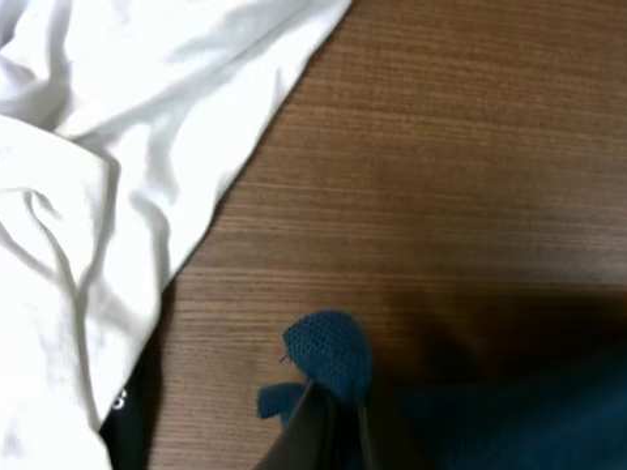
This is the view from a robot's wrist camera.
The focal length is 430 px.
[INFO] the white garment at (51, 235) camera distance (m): 0.153
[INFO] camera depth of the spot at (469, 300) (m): 0.180
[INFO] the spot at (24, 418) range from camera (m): 0.149
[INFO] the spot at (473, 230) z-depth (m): 0.180
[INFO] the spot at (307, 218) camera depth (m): 0.177
